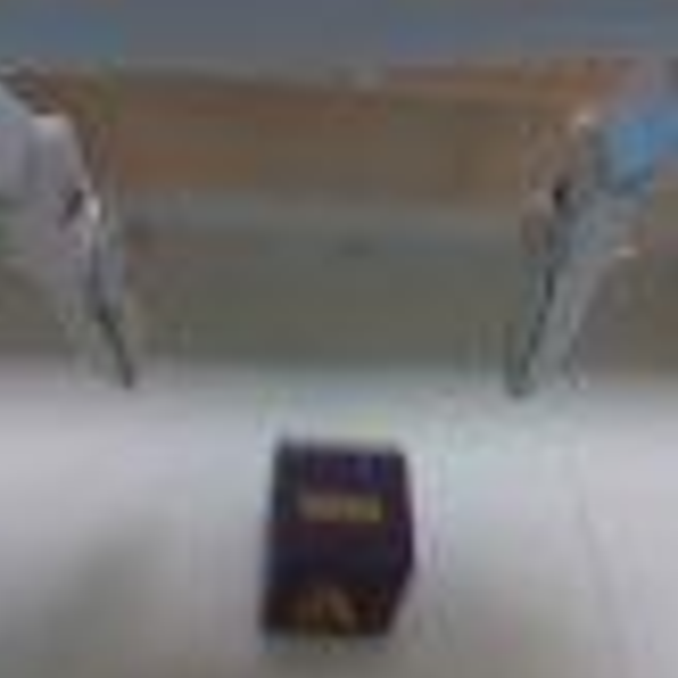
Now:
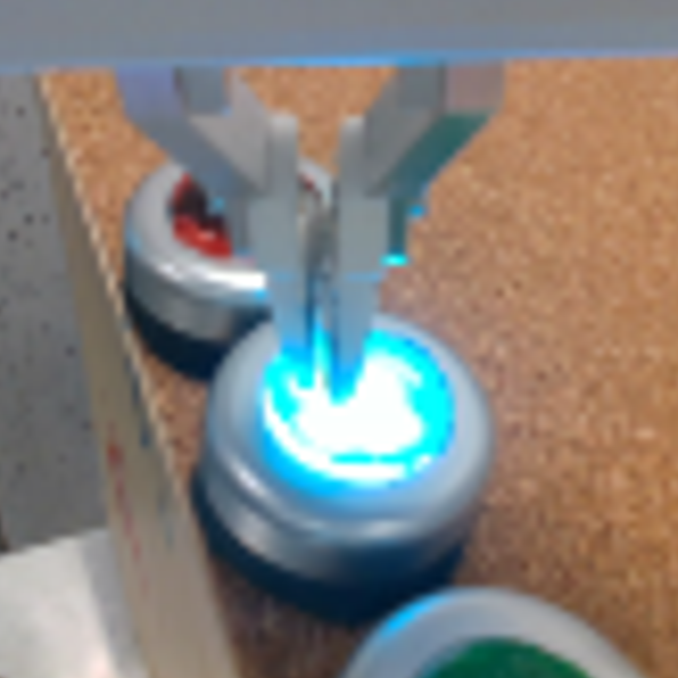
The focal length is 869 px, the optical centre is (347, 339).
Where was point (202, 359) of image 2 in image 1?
out of view
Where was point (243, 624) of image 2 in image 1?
out of view
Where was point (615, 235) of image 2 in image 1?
out of view
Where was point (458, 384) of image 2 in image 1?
out of view
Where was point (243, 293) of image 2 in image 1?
out of view
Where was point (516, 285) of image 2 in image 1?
out of view
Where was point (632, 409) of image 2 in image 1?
out of view
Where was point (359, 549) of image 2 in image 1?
out of view
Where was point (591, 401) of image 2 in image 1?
out of view
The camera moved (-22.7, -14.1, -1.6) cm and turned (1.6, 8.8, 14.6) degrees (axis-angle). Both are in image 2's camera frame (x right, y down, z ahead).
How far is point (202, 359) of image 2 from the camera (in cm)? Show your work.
Same point in image 1: out of view, so can't triangulate
Depth by eye ≈ 24.4 cm
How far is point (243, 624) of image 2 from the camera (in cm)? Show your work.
Same point in image 1: out of view, so can't triangulate
Depth by eye ≈ 20.1 cm
